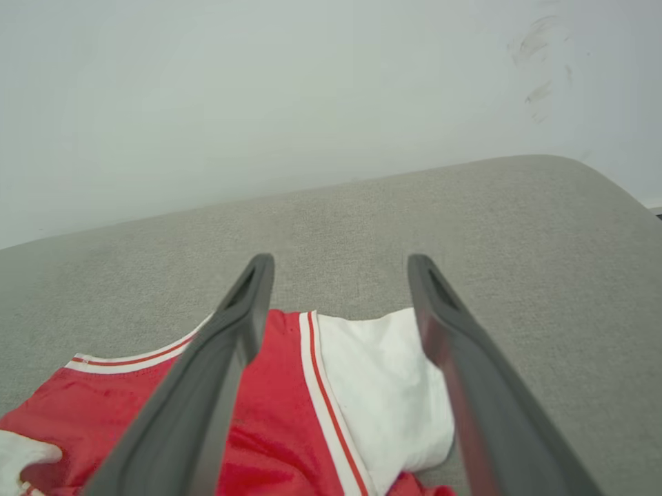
<question>camera to the spot at pixel (581, 448) distance pls</question>
<answer>It's about 0.200 meters away.</answer>
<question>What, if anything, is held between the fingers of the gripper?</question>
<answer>The gripper's fingers are apart and do not appear to be holding anything.</answer>
<question>camera to the point at (388, 386) distance pls</question>
<answer>Somewhere near 0.243 meters.</answer>
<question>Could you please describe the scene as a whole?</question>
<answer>A red and white fabric garment with striped trim lies loosely on a grey surface with a rounded corner. Two dark grey gripper fingers extend into view from the bottom of the image. The background beyond the surface is pale and plain, with a few faint brownish marks at the upper right.</answer>
<question>What's the z-distance of the spot at pixel (616, 460) from the camera?</question>
<answer>It's about 0.193 meters away.</answer>
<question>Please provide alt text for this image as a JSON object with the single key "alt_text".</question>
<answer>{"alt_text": "Two grey gripper fingers in front of a red and white garment lying on a grey surface, with a pale background behind."}</answer>
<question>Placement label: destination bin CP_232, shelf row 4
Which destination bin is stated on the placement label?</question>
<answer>The destination bin stated on the label is CP_232.</answer>
